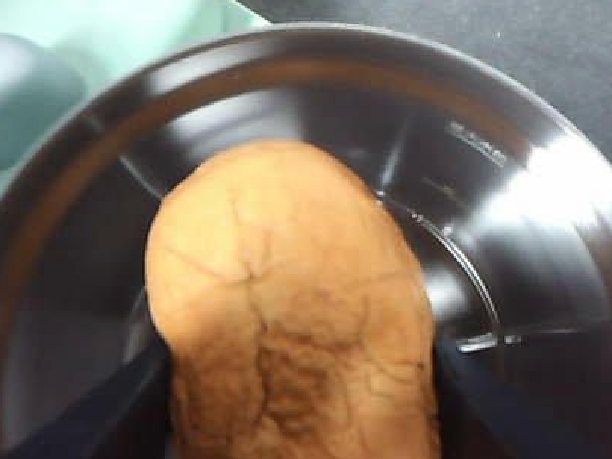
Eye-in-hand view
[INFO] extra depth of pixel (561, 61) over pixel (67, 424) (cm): 20.8
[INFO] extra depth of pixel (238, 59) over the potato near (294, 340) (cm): 4.5
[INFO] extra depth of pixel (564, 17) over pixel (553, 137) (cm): 16.3
